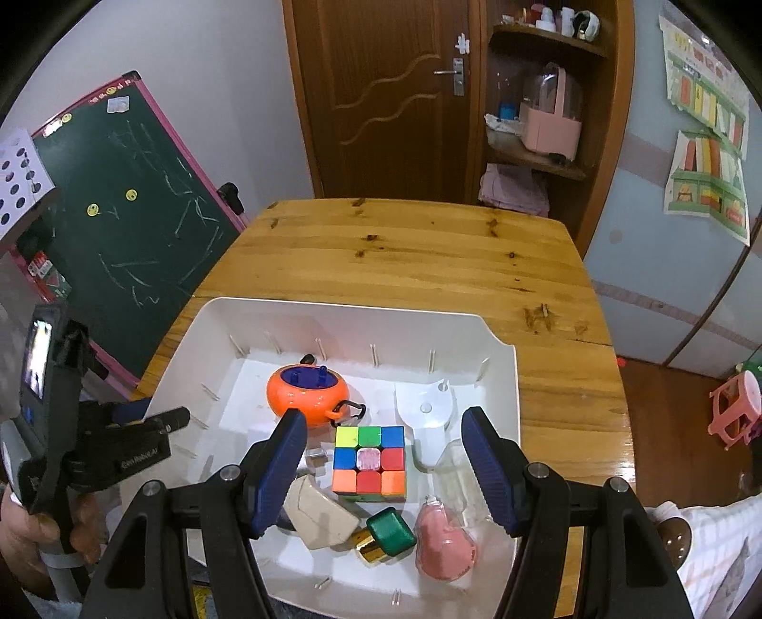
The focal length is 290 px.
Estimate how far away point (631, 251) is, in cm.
67.0
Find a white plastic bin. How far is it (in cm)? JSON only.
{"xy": [499, 380], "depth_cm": 24.3}
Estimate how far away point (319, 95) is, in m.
1.063
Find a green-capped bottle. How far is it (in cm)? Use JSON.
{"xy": [388, 533], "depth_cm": 18.2}
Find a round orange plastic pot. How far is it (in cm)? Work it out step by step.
Location: (308, 392)
Opposite edges: (266, 397), (349, 394)
Size in the image = √((349 − 266)² + (397 − 394)²) = 83 px
Physical size ≈ 7.3 cm
Distance = focal length × physical size / size in the image = 290 × 7.3 / 83 = 25.5 cm
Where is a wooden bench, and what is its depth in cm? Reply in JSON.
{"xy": [409, 256], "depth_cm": 43.9}
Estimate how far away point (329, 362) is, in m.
0.325
